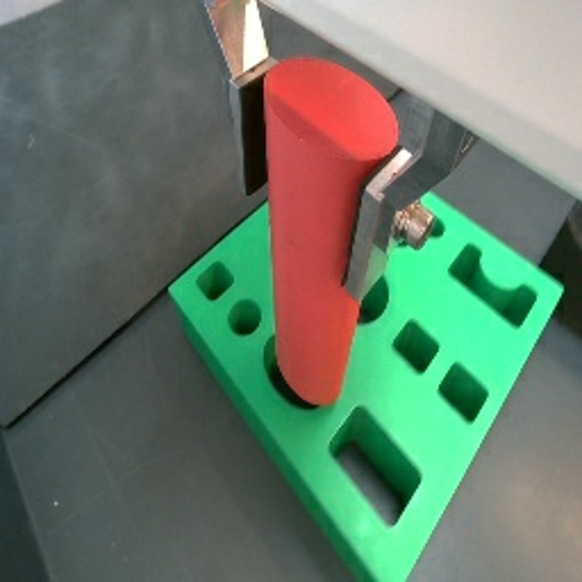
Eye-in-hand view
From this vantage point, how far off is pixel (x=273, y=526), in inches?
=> 10.0in
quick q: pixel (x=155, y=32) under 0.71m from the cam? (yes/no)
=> yes
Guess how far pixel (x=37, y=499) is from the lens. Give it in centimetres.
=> 27.0cm
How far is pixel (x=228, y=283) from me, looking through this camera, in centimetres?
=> 32.0cm
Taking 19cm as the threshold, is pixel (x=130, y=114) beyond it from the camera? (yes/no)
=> yes
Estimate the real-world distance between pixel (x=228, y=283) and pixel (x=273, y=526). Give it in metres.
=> 0.154m
